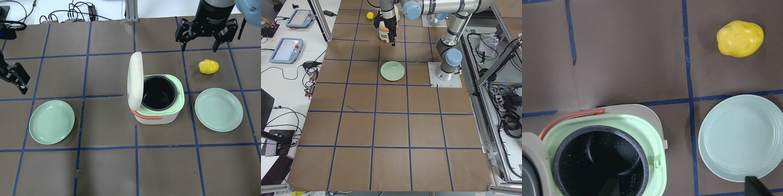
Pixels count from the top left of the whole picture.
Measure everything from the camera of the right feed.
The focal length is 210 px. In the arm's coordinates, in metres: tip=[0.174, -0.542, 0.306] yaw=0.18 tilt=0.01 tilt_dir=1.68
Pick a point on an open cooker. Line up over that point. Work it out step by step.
Open cooker: at (602, 165)
Where the gripper would land: (670, 119)
Offset right in the image: about -0.132 m
Offset up in the image: about -0.071 m
Image right, in the arm's axes = (cos(yaw), sin(yaw)) = (cos(0.18), sin(0.18)) = (0.984, 0.179)
Image up, in the arm's axes = (-sin(yaw), cos(yaw)) = (-0.179, 0.984)
Move = offset right * image right + offset up * image up = -0.132 * (0.984, 0.179) + (-0.071) * (-0.179, 0.984) = (-0.117, -0.093) m
New position = tip + move = (0.174, -0.542) + (-0.117, -0.093) = (0.057, -0.635) m
Distance to move = sqrt((-0.117)^2 + (-0.093)^2) = 0.149 m
Lined up before moving (within 0.02 m)? 0.149 >= 0.02, so no
